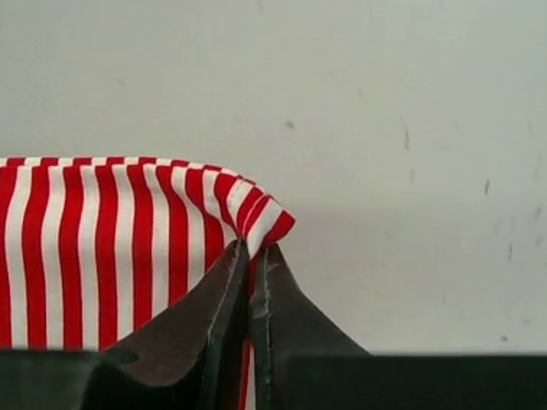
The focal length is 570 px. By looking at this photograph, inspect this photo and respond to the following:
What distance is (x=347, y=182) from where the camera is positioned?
0.493 metres

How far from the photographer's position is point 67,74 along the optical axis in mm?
625

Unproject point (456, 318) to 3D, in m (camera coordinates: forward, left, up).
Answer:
(0.428, -0.139, -0.086)

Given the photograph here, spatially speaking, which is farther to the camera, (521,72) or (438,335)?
(521,72)

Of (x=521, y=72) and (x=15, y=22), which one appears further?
(x=15, y=22)

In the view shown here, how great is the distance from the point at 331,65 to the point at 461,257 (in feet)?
0.732

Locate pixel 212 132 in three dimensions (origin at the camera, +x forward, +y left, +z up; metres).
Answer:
(0.547, 0.058, 0.071)

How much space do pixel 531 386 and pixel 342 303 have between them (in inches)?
16.84

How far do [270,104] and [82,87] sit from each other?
21.7 centimetres

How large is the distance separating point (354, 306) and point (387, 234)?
6.6cm

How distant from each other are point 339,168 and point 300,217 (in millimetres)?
56

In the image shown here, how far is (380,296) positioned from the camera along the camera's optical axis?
44.8 cm

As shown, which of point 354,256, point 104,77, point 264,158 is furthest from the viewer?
point 104,77

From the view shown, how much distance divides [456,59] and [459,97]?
41 millimetres

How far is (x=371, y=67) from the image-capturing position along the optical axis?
53.4 centimetres

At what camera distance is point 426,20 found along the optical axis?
21.27 inches

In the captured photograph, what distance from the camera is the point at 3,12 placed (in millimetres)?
695

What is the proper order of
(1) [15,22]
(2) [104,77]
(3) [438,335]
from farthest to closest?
(1) [15,22] > (2) [104,77] > (3) [438,335]

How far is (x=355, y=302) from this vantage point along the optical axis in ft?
1.479

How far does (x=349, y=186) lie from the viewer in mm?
491

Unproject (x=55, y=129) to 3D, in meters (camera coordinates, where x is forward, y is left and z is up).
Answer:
(0.597, 0.231, 0.080)

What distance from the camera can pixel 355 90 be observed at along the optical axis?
528 millimetres

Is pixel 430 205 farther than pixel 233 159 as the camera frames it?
No
